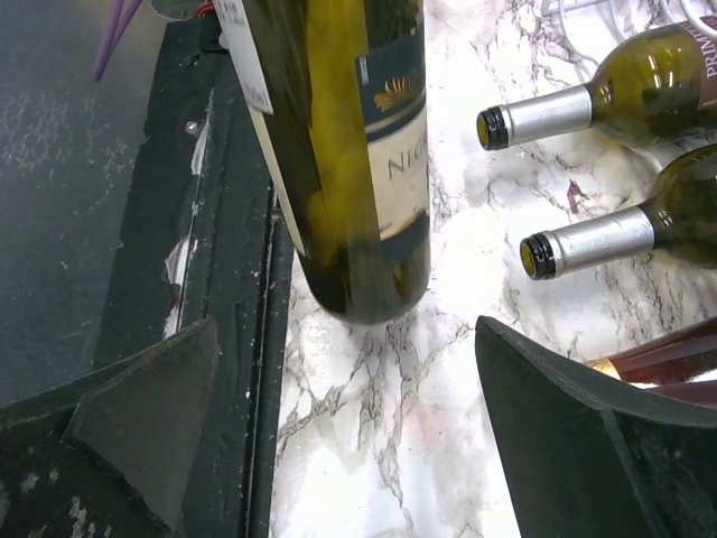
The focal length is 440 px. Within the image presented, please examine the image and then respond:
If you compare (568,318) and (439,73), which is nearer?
(568,318)

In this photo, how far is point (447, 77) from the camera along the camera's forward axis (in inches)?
14.70

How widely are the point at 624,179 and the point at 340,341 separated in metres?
0.239

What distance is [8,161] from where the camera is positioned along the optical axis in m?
0.402

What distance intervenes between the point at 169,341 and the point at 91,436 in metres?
0.044

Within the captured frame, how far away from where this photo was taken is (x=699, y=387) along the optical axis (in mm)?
221

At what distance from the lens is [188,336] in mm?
126

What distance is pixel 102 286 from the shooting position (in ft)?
1.125

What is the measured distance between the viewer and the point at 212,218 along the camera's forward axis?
0.354 m

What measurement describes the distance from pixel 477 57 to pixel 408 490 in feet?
1.130

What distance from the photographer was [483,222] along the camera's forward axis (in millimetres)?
323

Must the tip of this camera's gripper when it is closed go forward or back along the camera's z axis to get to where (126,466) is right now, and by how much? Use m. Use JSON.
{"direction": "back", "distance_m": 0.058}

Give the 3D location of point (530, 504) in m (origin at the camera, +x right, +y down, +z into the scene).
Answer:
(0.039, 0.054, 0.100)

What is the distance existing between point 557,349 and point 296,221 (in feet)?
0.634

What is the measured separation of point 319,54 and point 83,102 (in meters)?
0.388

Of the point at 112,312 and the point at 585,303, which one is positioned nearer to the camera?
the point at 585,303

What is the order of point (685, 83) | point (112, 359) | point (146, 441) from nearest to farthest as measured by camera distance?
point (146, 441), point (685, 83), point (112, 359)

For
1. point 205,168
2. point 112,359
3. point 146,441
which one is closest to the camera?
point 146,441

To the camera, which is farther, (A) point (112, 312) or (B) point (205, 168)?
(B) point (205, 168)

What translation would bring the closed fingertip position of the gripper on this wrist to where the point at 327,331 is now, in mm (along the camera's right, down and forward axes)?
(-18, 22, 161)

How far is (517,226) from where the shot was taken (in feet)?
1.044

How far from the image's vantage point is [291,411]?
11.56 inches

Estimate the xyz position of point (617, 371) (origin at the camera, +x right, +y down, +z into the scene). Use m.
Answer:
(0.136, 0.053, 0.232)

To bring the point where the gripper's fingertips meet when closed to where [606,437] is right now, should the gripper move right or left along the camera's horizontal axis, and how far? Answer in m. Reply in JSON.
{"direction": "right", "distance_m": 0.044}

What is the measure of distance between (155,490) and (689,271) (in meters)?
0.333

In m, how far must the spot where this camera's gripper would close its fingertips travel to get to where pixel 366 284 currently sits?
0.070

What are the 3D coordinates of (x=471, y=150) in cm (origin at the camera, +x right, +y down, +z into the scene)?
(8.6, -9.6, 34.5)
